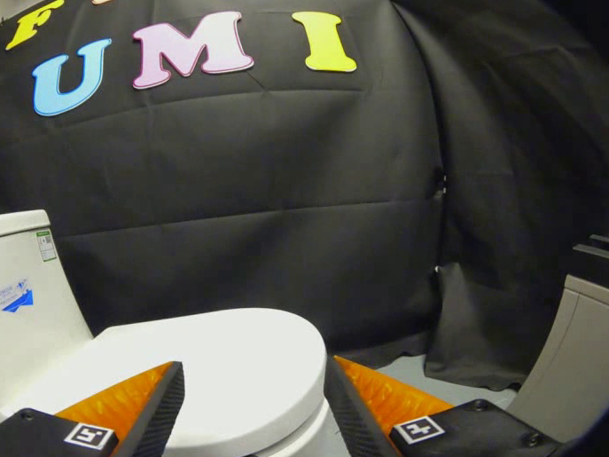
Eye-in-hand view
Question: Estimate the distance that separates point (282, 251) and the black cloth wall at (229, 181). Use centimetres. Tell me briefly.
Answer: Straight line: 28 cm.

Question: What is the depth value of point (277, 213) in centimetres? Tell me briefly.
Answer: Approximately 84 cm.

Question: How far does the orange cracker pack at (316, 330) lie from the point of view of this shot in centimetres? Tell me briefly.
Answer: I'd need a view that shows the orange cracker pack, and this one doesn't.

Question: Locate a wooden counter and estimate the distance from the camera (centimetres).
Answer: I don't see any wooden counter in this image.

